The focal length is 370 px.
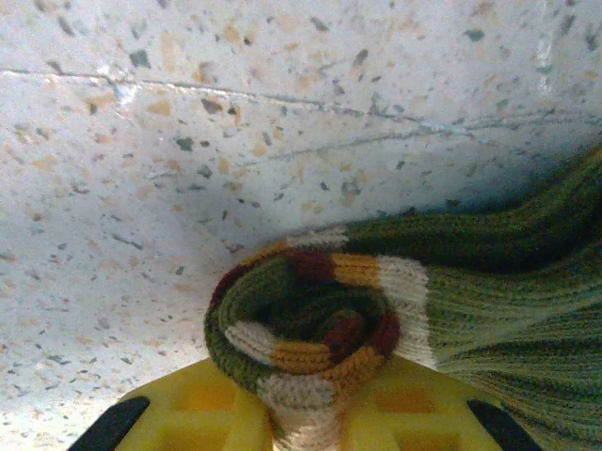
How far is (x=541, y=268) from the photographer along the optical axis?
0.073 m

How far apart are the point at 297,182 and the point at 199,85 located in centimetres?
2.4

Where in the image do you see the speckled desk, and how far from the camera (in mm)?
(188, 142), 60 mm

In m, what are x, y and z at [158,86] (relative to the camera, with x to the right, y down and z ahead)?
(-0.021, -0.021, 0.054)

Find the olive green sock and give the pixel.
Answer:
(301,334)

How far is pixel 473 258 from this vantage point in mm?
75

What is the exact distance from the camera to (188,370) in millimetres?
72

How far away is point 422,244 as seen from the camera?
0.075m

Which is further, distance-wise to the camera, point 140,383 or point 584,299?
point 140,383

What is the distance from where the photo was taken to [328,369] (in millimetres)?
66

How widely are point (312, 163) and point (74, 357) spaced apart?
0.288 feet

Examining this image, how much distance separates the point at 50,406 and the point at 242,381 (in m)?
0.092

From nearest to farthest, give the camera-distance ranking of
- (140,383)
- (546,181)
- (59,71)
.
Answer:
(59,71) → (546,181) → (140,383)

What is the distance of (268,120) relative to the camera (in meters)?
0.059

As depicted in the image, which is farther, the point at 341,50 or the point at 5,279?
the point at 5,279

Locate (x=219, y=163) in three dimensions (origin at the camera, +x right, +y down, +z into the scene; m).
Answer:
(-0.014, -0.011, 0.064)

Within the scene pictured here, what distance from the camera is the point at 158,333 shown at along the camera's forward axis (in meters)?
0.096

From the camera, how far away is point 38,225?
0.069m

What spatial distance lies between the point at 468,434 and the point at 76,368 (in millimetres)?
103
